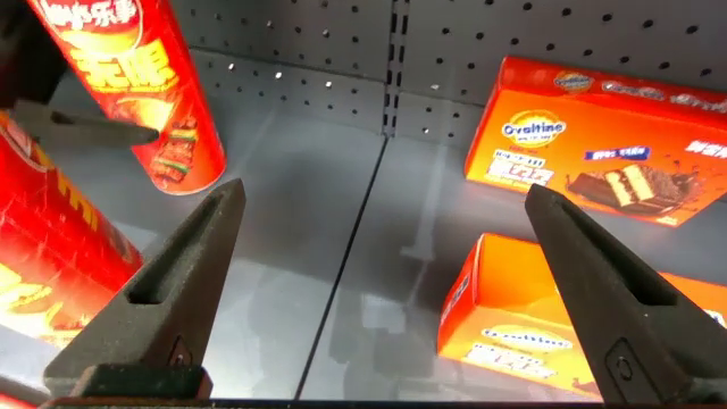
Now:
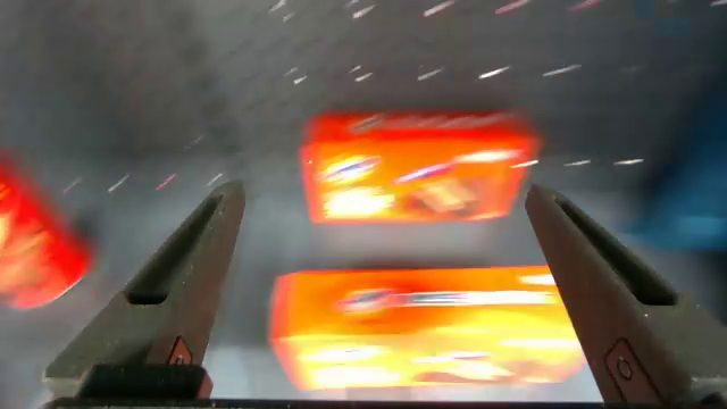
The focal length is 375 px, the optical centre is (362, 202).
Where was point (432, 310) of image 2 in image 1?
hidden
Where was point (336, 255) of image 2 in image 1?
[481, 222]
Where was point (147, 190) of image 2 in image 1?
[287, 106]
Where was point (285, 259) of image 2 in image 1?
[424, 213]
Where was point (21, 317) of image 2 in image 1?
[160, 206]
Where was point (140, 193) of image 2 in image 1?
[279, 108]
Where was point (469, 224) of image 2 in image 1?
[647, 225]
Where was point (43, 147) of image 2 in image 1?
[203, 38]
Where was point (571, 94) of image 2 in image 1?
out of view
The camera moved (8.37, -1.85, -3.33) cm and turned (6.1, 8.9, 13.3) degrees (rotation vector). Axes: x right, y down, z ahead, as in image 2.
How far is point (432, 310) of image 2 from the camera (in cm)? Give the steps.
Match in image 1: hidden, so can't triangulate
Depth by eye ≈ 21.7 cm
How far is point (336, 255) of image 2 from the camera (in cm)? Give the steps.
Match in image 1: (481, 222)
Lens distortion: small
Corrected for the turn = (481, 222) rotated by (-6.1, -8.9, -13.3) degrees = (426, 240)
Parallax in x = 426 − 336 = 90 px
Pixels from centre = 426 − 362 = 64 px
Depth = (focal length × move right − pixels from centre × move ahead) ÷ parallax = (375 × 8.37 − 64 × (-3.33)) ÷ 90 = (3138.75 − (-213.12)) ÷ 90 = 3351.87 ÷ 90 = 37.2 cm
